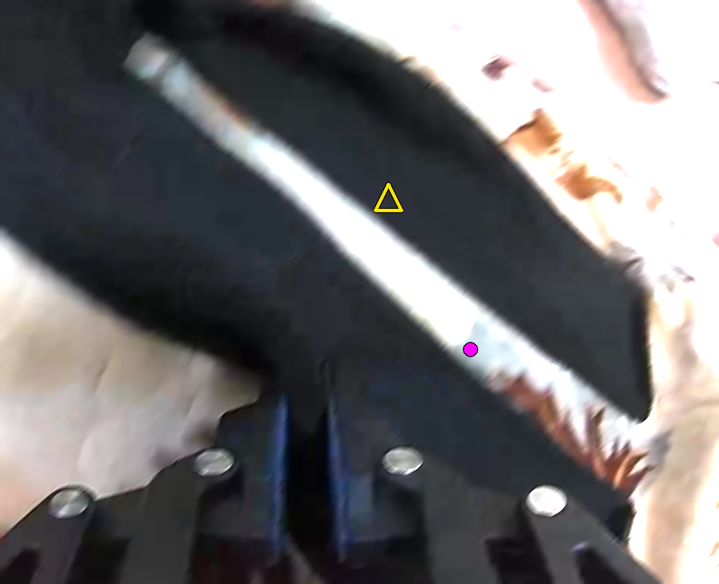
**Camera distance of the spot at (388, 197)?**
0.211 m

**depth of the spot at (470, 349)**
0.197 m

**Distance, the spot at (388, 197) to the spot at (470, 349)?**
0.077 m

